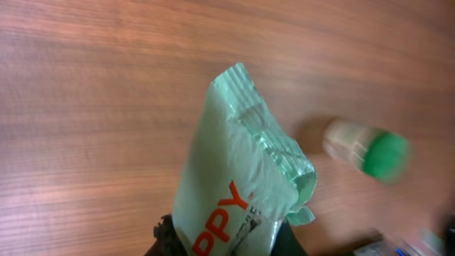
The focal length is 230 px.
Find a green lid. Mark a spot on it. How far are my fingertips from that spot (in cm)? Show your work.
Where the fingertips would meet: at (225, 210), depth: about 9.5 cm
Green lid: at (387, 153), depth: about 29.2 cm
Forward = object depth - fingertip depth = 29.2 - 9.5 = 19.7 cm
Right of the fingertips: about 20.5 cm
Down from the fingertips: about -0.2 cm
Straight-line distance = sqrt(forward^2 + right^2 + down^2) = sqrt(19.7^2 + 20.5^2 + (-0.2)^2) = 28.4 cm
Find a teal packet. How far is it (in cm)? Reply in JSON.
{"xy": [247, 185], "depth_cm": 7.8}
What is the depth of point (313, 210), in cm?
38.8
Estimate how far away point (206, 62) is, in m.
0.241
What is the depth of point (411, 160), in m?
0.479
